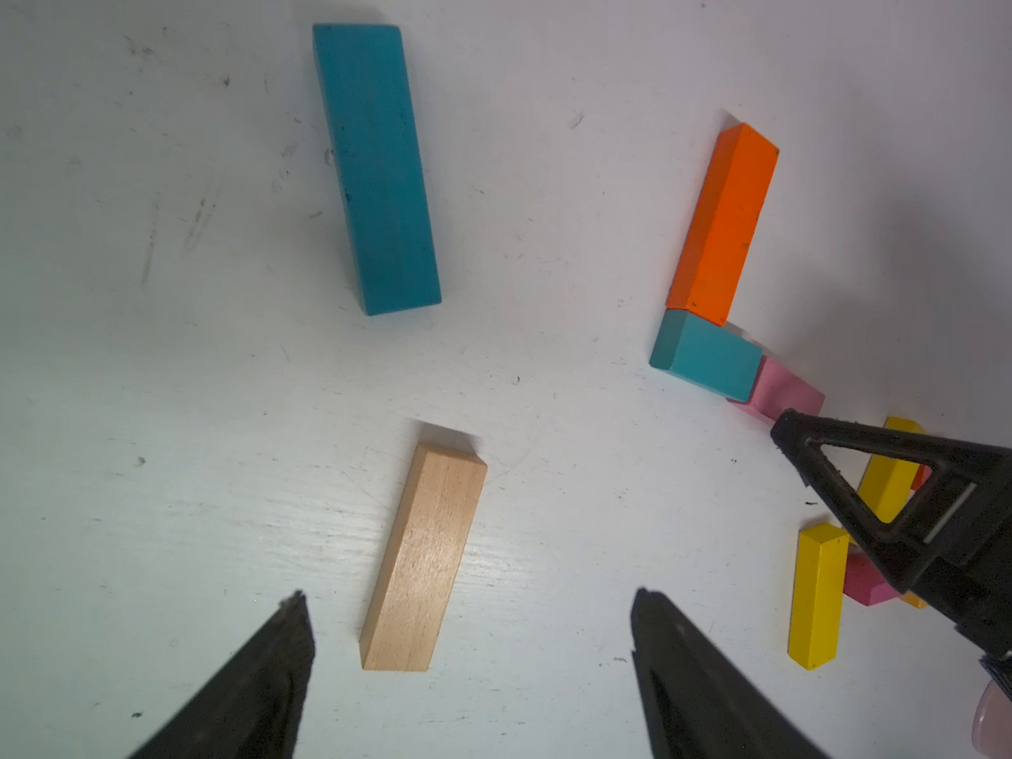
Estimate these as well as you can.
<question>width check, the plain wood block at <424, 558> vs 50 millimeters: is it wider
True or false?</question>
<answer>false</answer>
<question>Could you check which is nearer to the camera, the long teal block at <376, 171> or the plain wood block at <424, 558>?</question>
<answer>the long teal block</answer>
<question>how far apart the plain wood block at <424, 558> and the long teal block at <376, 171></question>
<answer>140 millimeters</answer>
